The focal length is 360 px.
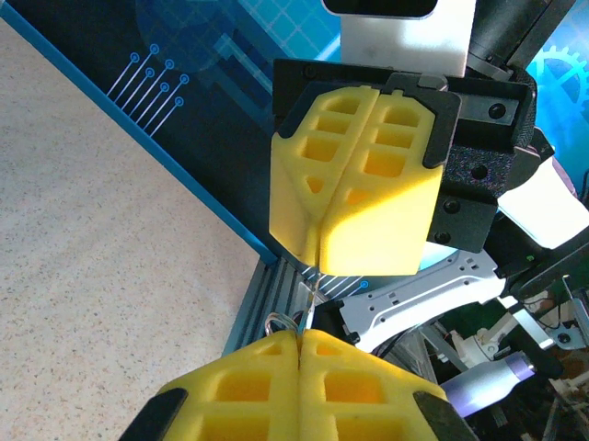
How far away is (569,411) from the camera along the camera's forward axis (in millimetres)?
3043

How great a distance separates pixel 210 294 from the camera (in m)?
0.532

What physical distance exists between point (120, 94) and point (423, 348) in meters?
1.060

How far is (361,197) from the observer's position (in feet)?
0.297

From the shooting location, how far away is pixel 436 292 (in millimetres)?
426

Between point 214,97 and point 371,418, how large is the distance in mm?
693

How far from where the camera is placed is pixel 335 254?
0.089m

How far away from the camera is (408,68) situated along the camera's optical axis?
0.478ft

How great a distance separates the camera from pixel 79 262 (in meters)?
0.403

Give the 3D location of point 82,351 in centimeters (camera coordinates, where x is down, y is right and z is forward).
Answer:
(12.7, -20.4, 34.1)

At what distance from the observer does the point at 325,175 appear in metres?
0.096

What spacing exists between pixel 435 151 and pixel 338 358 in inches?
2.43

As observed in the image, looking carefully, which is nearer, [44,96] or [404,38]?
[404,38]

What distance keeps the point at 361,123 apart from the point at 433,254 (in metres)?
0.374

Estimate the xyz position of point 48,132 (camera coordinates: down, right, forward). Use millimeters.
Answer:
(-123, -346, 499)

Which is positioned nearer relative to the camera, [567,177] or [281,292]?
[567,177]

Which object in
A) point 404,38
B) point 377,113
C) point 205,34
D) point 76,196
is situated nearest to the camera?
point 377,113

